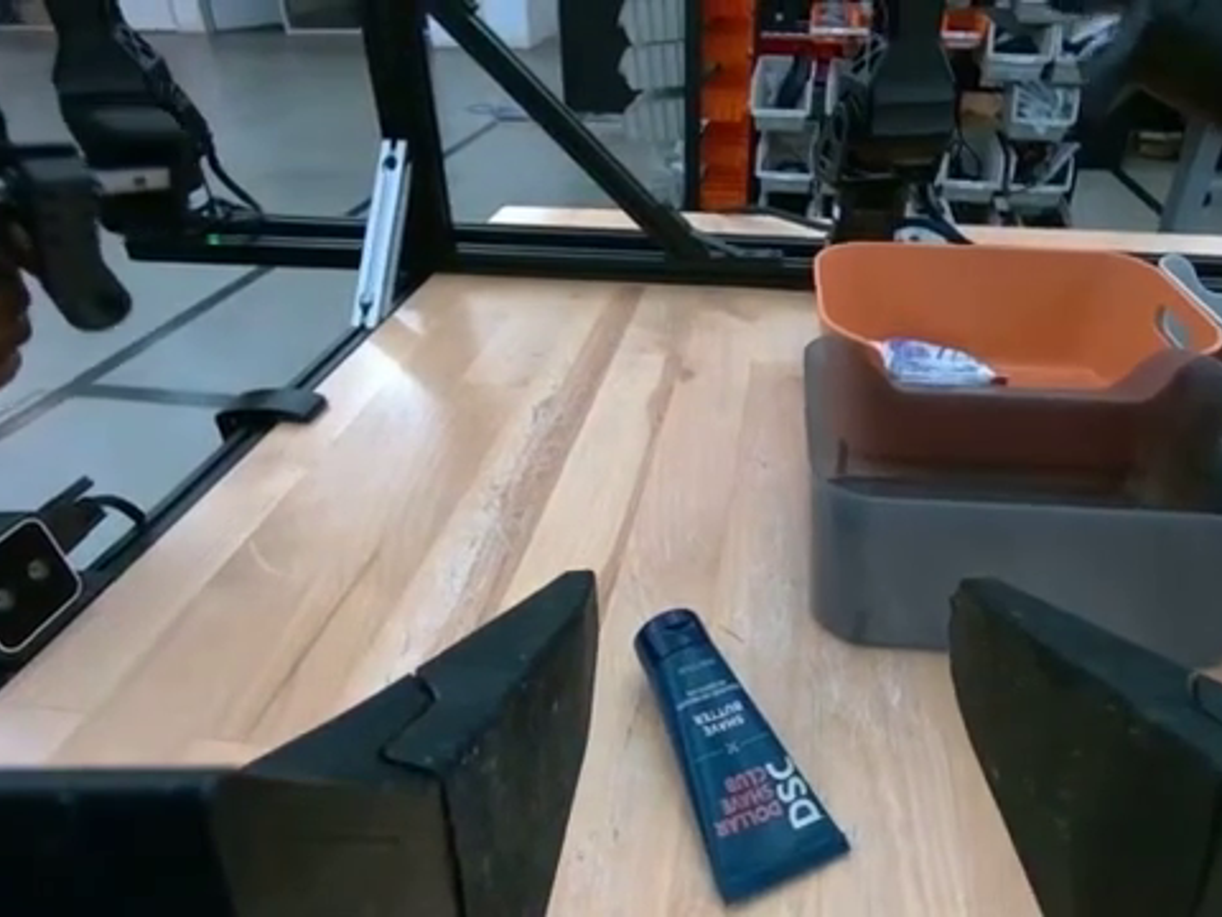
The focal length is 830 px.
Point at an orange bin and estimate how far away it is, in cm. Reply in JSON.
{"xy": [1060, 317], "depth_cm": 52.4}
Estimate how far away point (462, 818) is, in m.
0.061
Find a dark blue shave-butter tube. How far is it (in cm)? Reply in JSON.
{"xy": [772, 836], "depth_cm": 26.6}
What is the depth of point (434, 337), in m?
0.590
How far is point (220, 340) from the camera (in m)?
2.446
